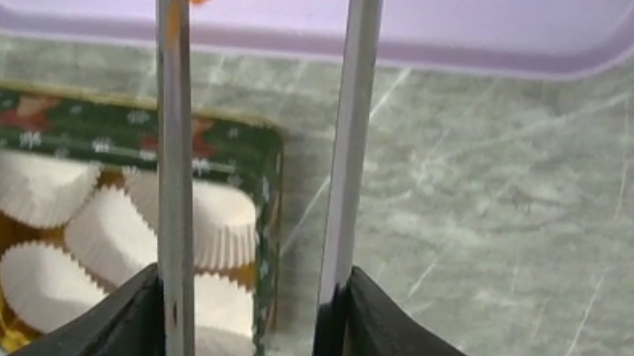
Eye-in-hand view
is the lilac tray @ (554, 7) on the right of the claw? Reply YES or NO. YES.
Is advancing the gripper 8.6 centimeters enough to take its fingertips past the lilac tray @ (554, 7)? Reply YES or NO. NO.
